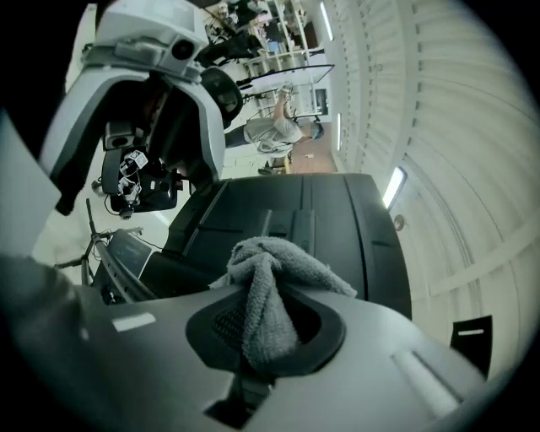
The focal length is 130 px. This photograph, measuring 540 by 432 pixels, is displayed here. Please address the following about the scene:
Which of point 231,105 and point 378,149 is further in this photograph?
point 378,149

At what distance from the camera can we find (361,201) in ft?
1.063

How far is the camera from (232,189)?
484 mm

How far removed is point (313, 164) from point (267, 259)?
489.8 centimetres

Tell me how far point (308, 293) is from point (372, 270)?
0.227 metres

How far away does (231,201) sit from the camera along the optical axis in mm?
436

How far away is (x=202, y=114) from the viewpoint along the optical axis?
2.56 inches

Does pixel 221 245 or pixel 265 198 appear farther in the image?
pixel 265 198

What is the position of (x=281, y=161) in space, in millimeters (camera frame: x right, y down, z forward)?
(392, -1807, 4152)

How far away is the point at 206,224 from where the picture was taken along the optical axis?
0.388 meters

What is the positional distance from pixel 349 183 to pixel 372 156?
288.2 cm

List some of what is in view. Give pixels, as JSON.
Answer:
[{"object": "cloth", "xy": [268, 292]}]

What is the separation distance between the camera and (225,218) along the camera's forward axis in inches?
15.19

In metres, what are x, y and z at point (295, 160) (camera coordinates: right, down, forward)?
(0.983, -2.049, 4.591)

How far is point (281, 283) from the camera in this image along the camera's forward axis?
3.64 inches

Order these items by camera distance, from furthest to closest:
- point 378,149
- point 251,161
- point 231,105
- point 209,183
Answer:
point 251,161
point 378,149
point 231,105
point 209,183

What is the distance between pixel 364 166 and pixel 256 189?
132.64 inches

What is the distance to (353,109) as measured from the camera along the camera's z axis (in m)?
2.556
